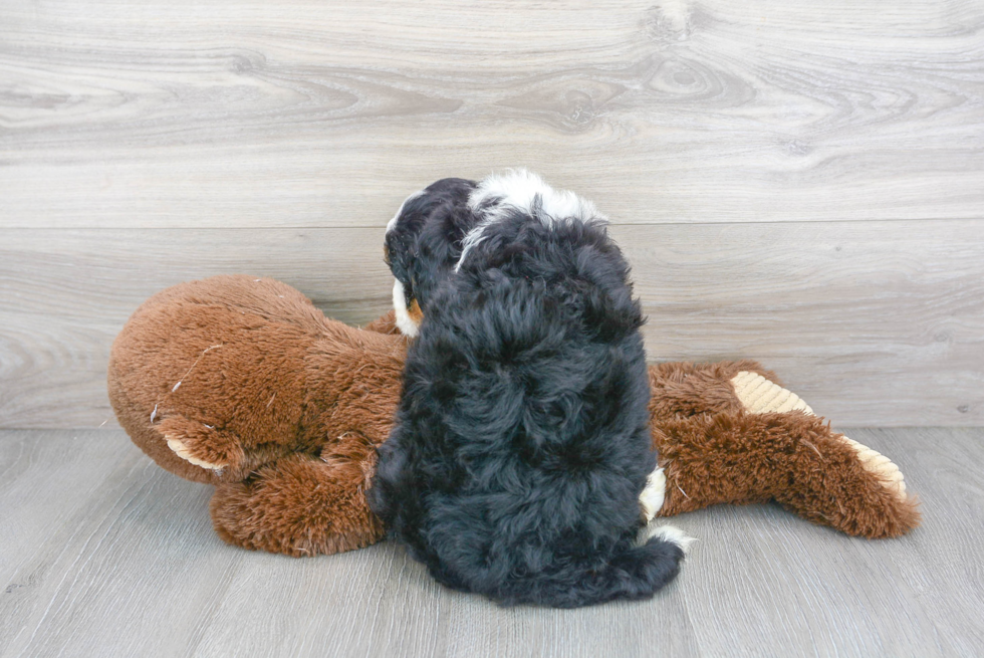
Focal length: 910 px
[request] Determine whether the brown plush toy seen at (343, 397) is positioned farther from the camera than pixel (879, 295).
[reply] no
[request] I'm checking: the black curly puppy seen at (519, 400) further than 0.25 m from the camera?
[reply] yes
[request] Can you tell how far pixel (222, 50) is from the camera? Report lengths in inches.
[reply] 28.7
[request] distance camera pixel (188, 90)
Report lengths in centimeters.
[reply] 73.7
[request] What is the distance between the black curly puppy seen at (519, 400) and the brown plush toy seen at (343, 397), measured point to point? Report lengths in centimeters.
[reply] 14.4
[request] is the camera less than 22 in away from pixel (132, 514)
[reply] no
